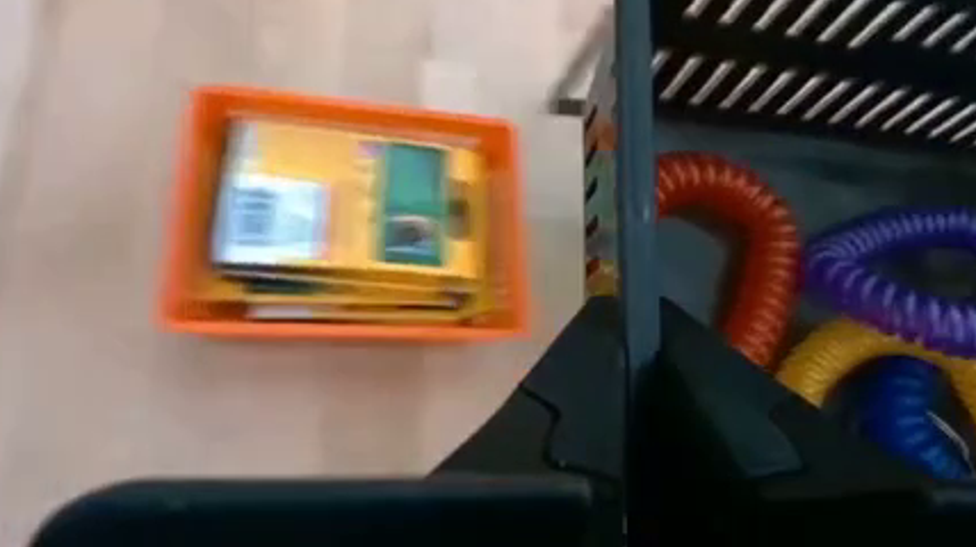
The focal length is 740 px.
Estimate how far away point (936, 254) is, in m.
0.195
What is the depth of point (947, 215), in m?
0.190
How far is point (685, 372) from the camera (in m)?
0.079
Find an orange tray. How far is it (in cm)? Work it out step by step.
Pixel: (217, 103)
Edge pixels: (171, 210), (520, 218)
Size in the image = √((520 − 171)² + (218 − 210)²) = 349 px
True size ≈ 15.2 cm
Distance from the camera = focal length × true size / size in the image = 740 × 15.2 / 349 = 32.2 cm
